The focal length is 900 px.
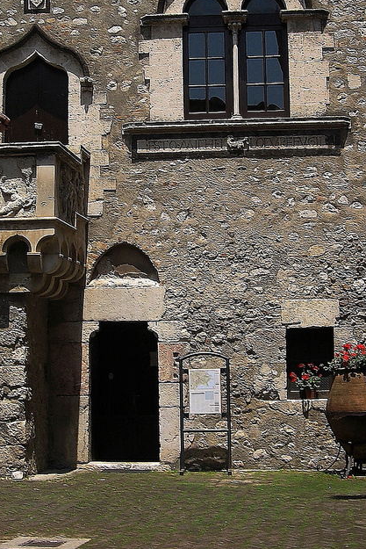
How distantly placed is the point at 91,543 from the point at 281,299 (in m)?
6.67

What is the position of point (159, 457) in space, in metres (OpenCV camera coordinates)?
(-0.35, 2.70, 13.43)

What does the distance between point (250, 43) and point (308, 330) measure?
4.58m

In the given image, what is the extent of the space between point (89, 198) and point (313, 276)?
11.8 feet

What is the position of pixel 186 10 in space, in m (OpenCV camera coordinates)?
(0.06, -4.19, 14.09)

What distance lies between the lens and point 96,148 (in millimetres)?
13794

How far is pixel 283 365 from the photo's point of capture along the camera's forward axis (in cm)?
1322

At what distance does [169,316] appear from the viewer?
13421mm

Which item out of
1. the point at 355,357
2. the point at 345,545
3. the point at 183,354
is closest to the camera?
the point at 345,545

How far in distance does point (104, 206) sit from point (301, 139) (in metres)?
3.18

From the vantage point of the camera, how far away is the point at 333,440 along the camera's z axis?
13.0 m

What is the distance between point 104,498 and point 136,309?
3841mm

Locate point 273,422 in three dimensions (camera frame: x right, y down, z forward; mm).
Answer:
(1306, 2130, 13148)

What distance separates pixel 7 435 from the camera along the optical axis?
12.0m

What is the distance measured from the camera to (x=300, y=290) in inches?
526

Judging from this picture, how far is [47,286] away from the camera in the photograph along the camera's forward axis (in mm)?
12293

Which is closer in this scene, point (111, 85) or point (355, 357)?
point (355, 357)

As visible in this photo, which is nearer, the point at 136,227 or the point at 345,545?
the point at 345,545

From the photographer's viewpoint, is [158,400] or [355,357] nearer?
[355,357]

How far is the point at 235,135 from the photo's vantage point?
1365cm

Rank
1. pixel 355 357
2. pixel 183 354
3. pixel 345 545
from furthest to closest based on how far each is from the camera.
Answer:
1. pixel 183 354
2. pixel 355 357
3. pixel 345 545

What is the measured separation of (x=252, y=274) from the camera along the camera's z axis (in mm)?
13428

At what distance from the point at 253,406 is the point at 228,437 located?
0.57 meters
